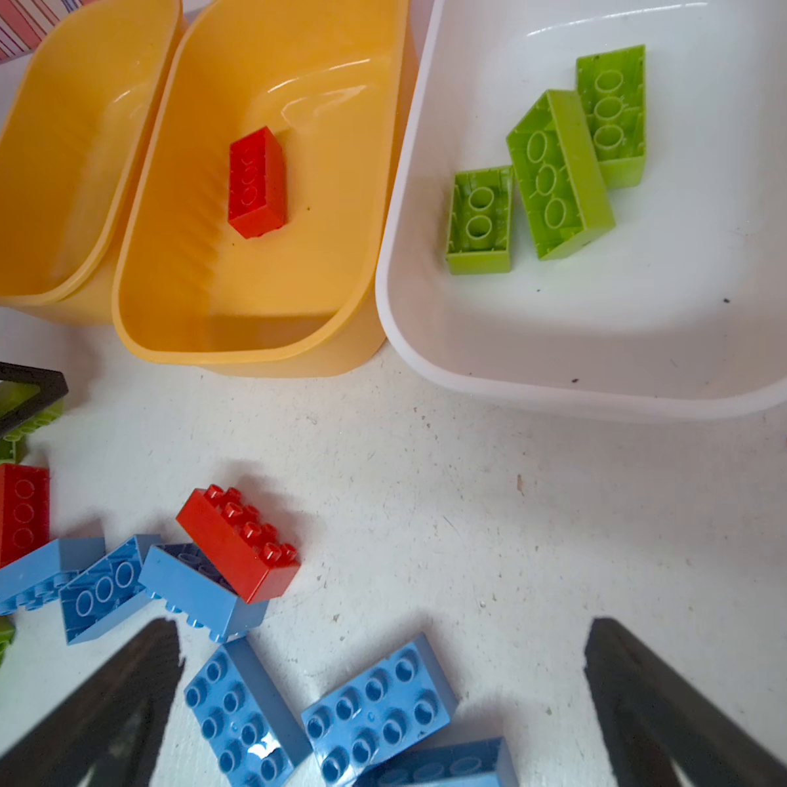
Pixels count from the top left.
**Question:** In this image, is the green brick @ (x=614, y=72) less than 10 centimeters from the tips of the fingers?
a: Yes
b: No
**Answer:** b

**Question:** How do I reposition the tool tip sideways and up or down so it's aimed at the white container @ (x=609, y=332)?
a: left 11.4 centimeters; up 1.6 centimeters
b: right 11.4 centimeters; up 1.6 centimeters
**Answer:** b

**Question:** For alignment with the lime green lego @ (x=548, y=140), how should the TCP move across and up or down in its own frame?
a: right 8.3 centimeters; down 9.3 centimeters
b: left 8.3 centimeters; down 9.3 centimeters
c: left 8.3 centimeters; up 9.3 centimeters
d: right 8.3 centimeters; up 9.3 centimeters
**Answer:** d

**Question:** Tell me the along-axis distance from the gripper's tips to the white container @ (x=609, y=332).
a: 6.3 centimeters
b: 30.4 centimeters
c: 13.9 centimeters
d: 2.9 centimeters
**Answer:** c

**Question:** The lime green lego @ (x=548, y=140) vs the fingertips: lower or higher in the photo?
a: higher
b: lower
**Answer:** a

